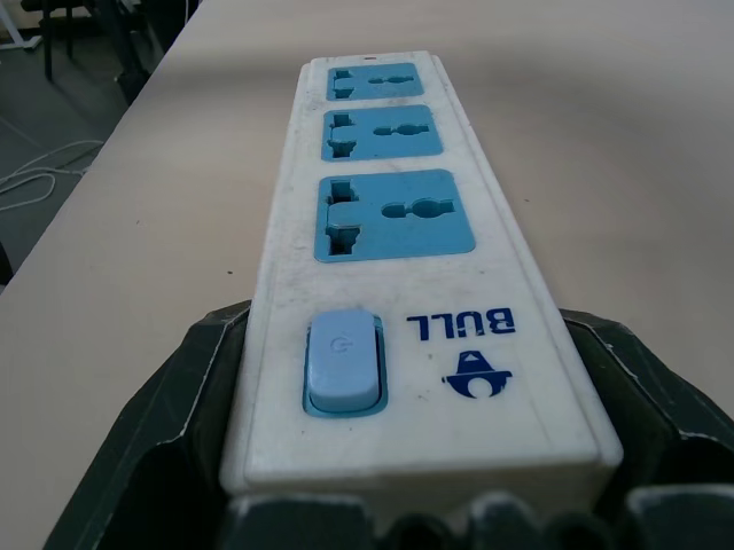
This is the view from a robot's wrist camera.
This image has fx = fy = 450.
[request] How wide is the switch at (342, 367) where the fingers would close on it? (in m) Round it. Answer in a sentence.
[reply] The real width of the switch at (342, 367) is roughly 0.01 m.
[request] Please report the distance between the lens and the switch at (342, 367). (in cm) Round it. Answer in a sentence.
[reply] The depth of the switch at (342, 367) is 7 cm.
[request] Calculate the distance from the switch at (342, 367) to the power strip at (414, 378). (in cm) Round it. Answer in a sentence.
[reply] Measured point to point, the switch at (342, 367) and the power strip at (414, 378) are 1 cm apart.
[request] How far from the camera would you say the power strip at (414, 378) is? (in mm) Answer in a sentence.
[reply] From the viewpoint of this photo, the power strip at (414, 378) is 69 mm away.
